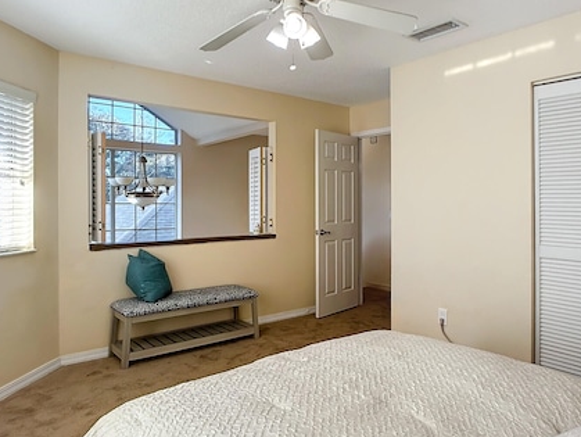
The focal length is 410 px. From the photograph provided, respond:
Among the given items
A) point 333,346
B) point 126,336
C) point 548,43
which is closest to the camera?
point 333,346

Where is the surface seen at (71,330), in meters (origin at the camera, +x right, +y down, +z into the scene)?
(-1.72, 0.88, 3.40)

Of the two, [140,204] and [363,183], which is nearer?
[140,204]

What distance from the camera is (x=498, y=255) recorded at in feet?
9.38

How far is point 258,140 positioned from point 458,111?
4.65 metres

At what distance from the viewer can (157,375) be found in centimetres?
312

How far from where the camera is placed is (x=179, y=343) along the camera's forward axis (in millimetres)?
3529

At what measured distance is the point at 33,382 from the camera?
306 centimetres

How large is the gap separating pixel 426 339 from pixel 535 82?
190 cm

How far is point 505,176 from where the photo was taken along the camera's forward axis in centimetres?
280

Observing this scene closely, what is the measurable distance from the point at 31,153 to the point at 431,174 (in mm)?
3007

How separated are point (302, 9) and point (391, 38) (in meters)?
1.20

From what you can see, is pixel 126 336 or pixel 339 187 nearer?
pixel 126 336

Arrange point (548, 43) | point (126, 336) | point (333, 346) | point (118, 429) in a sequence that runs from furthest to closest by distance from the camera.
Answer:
point (126, 336) → point (548, 43) → point (333, 346) → point (118, 429)

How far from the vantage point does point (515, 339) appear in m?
2.79

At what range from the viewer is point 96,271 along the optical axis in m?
3.49

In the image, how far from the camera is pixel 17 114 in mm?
2912

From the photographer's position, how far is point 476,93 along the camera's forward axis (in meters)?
2.93

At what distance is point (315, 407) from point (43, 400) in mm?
2241

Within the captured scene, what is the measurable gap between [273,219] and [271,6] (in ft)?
8.00

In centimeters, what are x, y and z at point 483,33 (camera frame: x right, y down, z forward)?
(137, -131, 277)

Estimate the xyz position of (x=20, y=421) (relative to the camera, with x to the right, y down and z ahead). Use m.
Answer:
(-1.56, 1.16, 2.54)

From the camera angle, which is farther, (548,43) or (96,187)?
(96,187)
